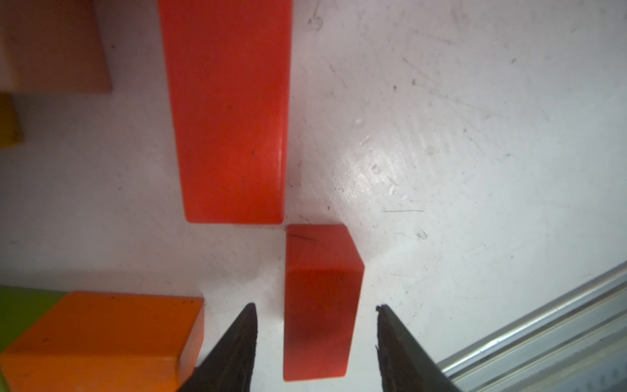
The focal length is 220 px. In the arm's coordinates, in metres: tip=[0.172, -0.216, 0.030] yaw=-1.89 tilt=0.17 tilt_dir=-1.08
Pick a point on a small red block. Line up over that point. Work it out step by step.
Small red block: at (321, 272)
Where the gripper would land: (314, 316)
Offset right in the image ≈ 0.001 m
Offset up in the image ≈ 0.027 m
Image right, in the arm's axes = (cos(yaw), sin(yaw)) = (cos(-1.89), sin(-1.89)) = (-0.314, -0.949)
Image up, in the arm's axes = (-sin(yaw), cos(yaw)) = (0.949, -0.314)
Move = offset right · image right + offset up · image up = 0.001 · (-0.314, -0.949) + 0.027 · (0.949, -0.314) = (0.025, -0.009) m
Goal = tip + move = (0.172, -0.216) + (0.025, -0.009) = (0.197, -0.225) m
Length of the move = √(0.025² + (-0.009)²) = 0.027 m
Lined up before moving (within 0.02 m)? 0.027 ≥ 0.02, so no
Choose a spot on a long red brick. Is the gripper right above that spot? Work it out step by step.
Long red brick: at (230, 112)
Where the gripper would land: (314, 316)
Offset right in the image ≈ -0.024 m
Offset up in the image ≈ 0.078 m
Image right, in the arm's axes = (cos(yaw), sin(yaw)) = (cos(-1.89), sin(-1.89)) = (-0.314, -0.949)
Image up, in the arm's axes = (-sin(yaw), cos(yaw)) = (0.949, -0.314)
Move = offset right · image right + offset up · image up = -0.024 · (-0.314, -0.949) + 0.078 · (0.949, -0.314) = (0.082, -0.002) m
Goal = tip + move = (0.172, -0.216) + (0.082, -0.002) = (0.254, -0.218) m
Length of the move = √(0.082² + (-0.002)²) = 0.082 m
Lined up (within 0.02 m)? 0.082 ≥ 0.02, so no
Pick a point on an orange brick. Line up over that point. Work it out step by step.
Orange brick: at (102, 336)
Where the gripper would land: (314, 316)
Offset right in the image ≈ -0.086 m
Offset up in the image ≈ -0.001 m
Image right, in the arm's axes = (cos(yaw), sin(yaw)) = (cos(-1.89), sin(-1.89)) = (-0.314, -0.949)
Image up, in the arm's axes = (-sin(yaw), cos(yaw)) = (0.949, -0.314)
Move = offset right · image right + offset up · image up = -0.086 · (-0.314, -0.949) + (-0.001) · (0.949, -0.314) = (0.026, 0.082) m
Goal = tip + move = (0.172, -0.216) + (0.026, 0.082) = (0.198, -0.134) m
Length of the move = √(0.026² + 0.082²) = 0.086 m
Lined up before moving (within 0.02 m)? 0.086 ≥ 0.02, so no
